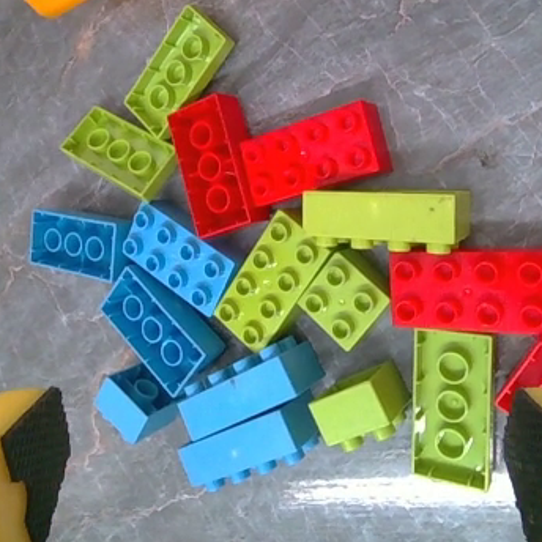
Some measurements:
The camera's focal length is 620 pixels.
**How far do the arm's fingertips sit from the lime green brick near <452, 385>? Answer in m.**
0.183

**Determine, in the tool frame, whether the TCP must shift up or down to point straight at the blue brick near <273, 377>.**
down

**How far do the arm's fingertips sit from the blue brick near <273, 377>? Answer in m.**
0.184

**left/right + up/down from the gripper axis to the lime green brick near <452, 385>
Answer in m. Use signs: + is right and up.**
(0.070, -0.114)

